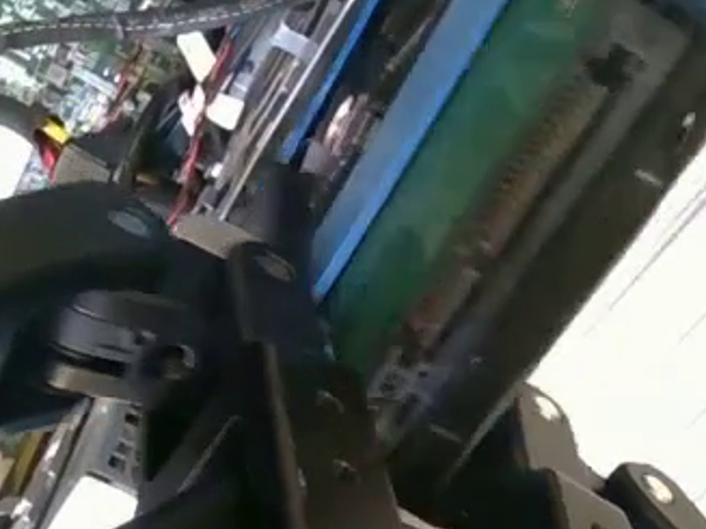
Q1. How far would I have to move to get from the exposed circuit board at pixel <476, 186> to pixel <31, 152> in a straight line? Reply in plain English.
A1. Straight-line distance, the exposed circuit board at pixel <476, 186> to pixel <31, 152>: 0.26 m.

